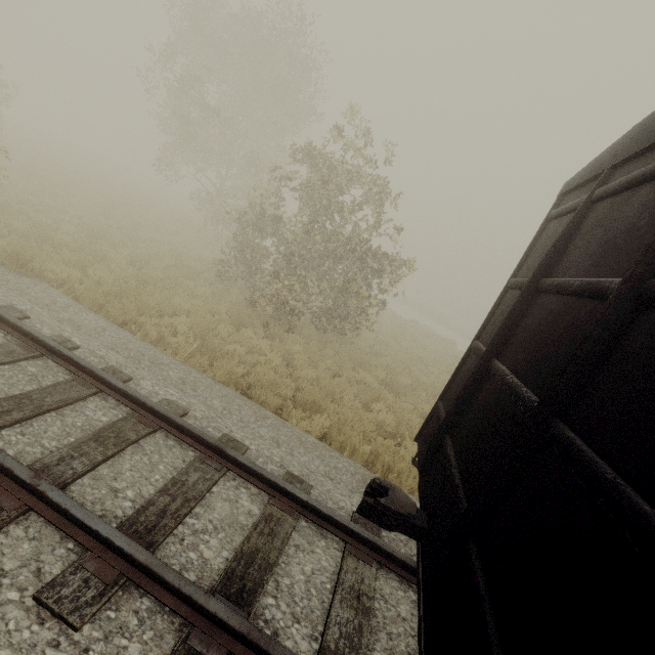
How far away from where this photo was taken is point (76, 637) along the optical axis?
88.5 inches

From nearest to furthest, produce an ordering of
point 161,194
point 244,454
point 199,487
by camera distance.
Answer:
point 199,487 < point 244,454 < point 161,194

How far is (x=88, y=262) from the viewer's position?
28.8 ft

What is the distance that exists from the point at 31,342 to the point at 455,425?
575cm

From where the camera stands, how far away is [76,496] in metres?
3.09

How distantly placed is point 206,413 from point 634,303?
16.4 ft

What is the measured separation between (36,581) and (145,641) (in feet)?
3.03

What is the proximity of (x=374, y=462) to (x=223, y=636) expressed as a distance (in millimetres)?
4172

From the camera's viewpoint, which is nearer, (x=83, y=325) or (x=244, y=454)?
(x=244, y=454)

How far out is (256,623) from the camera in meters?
2.77

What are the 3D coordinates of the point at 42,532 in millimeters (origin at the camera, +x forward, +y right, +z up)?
(2717, -2364, -1702)

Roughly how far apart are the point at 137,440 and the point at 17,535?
1379 millimetres

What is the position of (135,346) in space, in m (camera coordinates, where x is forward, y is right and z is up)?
(6.14, -3.60, -0.36)

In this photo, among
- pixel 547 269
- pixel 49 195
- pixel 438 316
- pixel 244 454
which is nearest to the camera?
pixel 547 269

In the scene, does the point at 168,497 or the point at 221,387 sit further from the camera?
the point at 221,387

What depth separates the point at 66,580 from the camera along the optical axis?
2.45 m

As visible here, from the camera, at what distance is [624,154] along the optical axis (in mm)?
2615

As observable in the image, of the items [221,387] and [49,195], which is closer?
[221,387]

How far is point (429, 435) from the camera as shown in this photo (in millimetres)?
4156

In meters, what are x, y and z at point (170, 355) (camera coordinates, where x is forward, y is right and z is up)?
(6.57, -3.15, -0.56)

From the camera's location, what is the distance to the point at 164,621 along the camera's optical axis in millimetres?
2521
